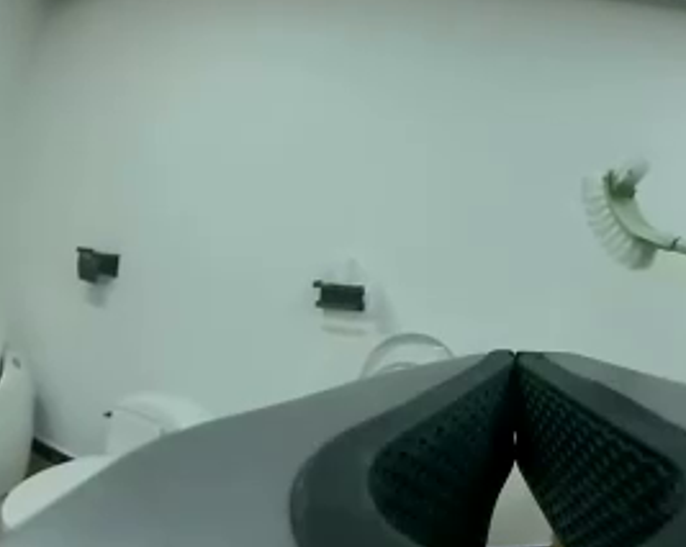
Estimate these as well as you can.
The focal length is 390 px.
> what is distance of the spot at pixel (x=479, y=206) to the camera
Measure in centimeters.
Looks like 138.5 cm.
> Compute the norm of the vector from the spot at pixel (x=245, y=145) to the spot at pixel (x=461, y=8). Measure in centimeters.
~111.8 cm
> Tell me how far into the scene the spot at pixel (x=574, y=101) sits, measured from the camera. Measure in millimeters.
The spot at pixel (x=574, y=101) sits about 1271 mm away.
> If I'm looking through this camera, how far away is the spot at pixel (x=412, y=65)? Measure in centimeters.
That's 146.1 cm.
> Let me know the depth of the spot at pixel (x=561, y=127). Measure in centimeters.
That's 129.0 cm.
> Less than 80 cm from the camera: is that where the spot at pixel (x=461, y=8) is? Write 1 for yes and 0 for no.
0
